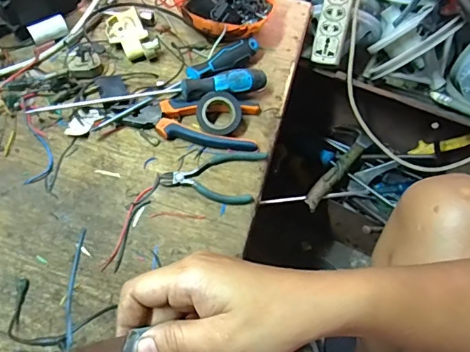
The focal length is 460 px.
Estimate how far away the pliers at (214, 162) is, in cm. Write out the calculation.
Opposite edges: (157, 183), (265, 154)
Actual size parallel to the image plane ≈ 13.7 cm
Size in the image = √((265 - 157)² + (183 - 154)²) = 112 px
Distance = focal length · actual size / size in the image = 460 · 13.7 / 112 = 56.3 cm
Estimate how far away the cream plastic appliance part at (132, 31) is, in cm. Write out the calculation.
Opposite edges: (112, 12), (148, 59)
Actual size parallel to the image plane ≈ 8.5 cm
Size in the image = √((148 - 112)² + (59 - 12)²) = 59 px
Distance = focal length · actual size / size in the image = 460 · 8.5 / 59 = 66.3 cm
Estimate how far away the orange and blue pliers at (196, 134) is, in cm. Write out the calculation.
Opposite edges: (141, 110), (254, 151)
Actual size parallel to the image plane ≈ 15.6 cm
Size in the image = √((254 - 141)² + (151 - 110)²) = 120 px
Distance = focal length · actual size / size in the image = 460 · 15.6 / 120 = 59.8 cm
